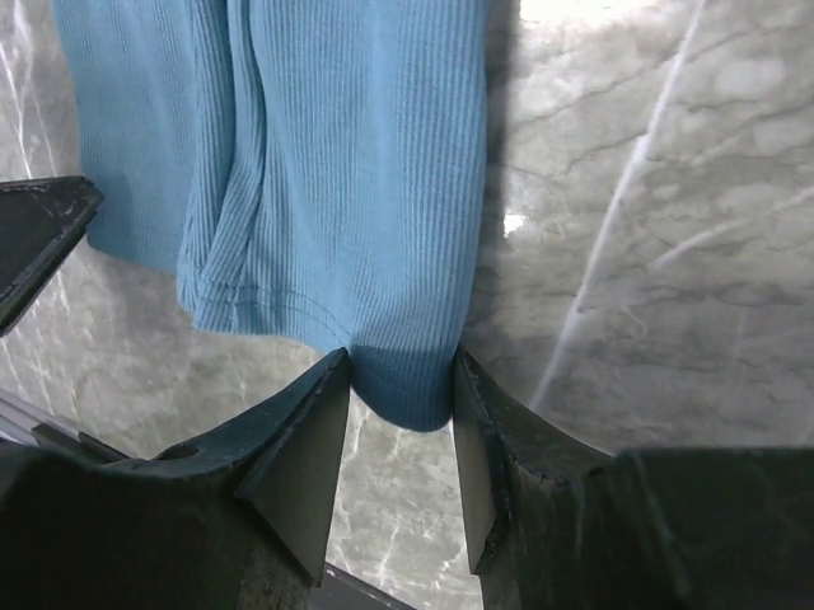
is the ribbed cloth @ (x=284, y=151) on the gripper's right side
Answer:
No
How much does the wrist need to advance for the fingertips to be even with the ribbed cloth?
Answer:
Roughly 4.8cm
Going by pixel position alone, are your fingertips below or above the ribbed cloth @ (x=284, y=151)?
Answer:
Below
